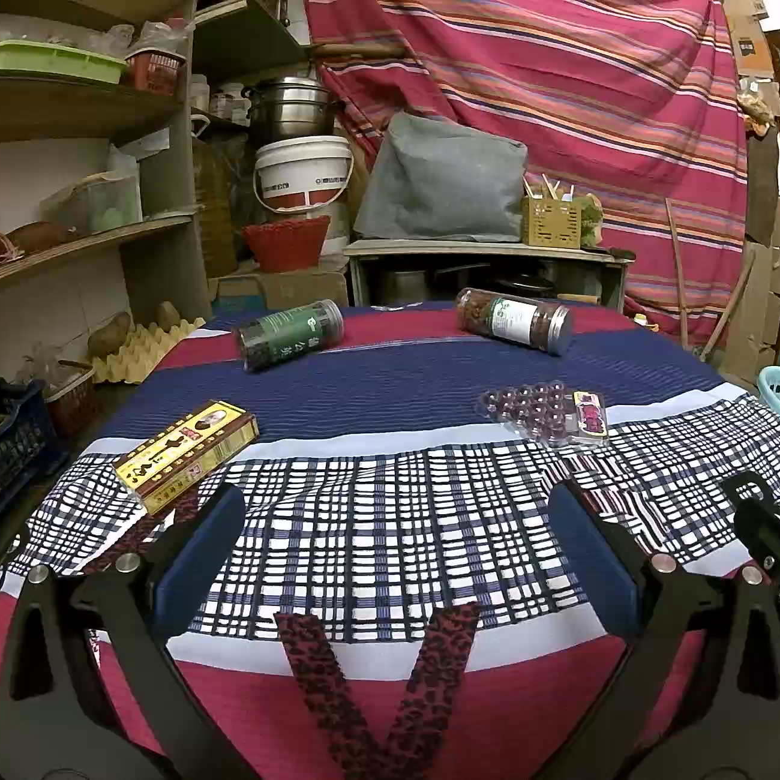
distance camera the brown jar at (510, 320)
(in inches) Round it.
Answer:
approximately 17 inches
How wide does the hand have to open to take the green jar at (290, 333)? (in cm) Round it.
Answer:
approximately 6 centimetres
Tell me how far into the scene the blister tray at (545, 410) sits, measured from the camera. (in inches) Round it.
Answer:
approximately 12 inches
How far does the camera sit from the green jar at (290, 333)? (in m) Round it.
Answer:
approximately 0.42 metres
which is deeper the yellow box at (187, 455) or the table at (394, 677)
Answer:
the yellow box
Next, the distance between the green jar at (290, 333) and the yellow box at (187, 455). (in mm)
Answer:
approximately 212 millimetres
